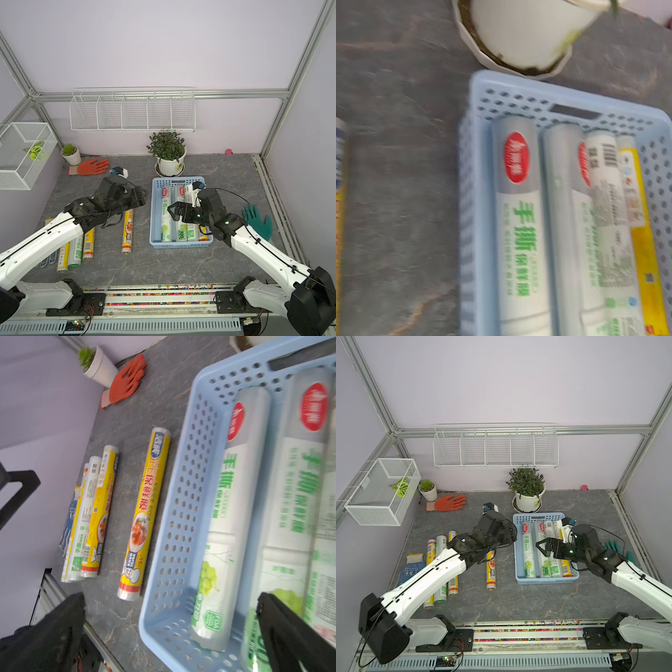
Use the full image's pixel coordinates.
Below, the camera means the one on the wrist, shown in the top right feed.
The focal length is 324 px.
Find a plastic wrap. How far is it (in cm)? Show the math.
Pixel: (523, 262)
Edges: (499, 292), (548, 289)
Apparent size = sqrt((548 - 499)^2 + (292 - 289)^2) = 49 px
Real size: about 4.6 cm
Depth = focal length * real size / apparent size = 324 * 4.6 / 49 = 30.4 cm
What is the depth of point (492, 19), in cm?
37.0
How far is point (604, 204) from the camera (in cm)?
36.3
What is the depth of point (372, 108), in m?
0.328
